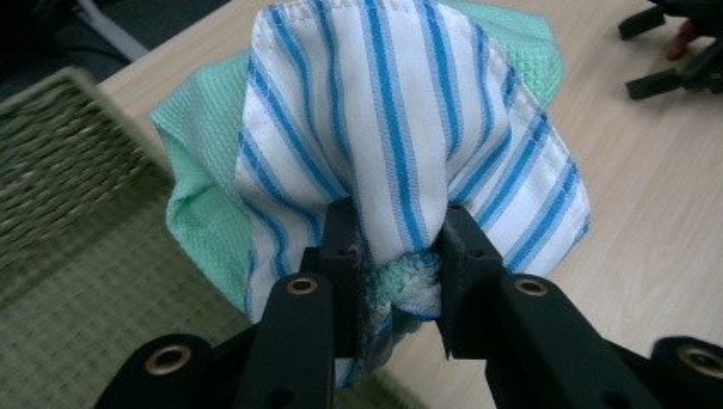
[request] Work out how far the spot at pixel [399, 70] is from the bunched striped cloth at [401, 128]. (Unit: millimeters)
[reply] 14mm
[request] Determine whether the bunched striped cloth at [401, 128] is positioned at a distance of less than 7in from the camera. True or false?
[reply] true
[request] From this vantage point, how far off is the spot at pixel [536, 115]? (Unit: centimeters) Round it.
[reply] 11cm
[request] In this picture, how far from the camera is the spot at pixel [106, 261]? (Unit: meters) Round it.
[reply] 0.30m
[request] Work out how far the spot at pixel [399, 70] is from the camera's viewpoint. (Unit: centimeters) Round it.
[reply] 9cm
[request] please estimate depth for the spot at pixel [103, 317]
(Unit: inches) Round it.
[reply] 11in
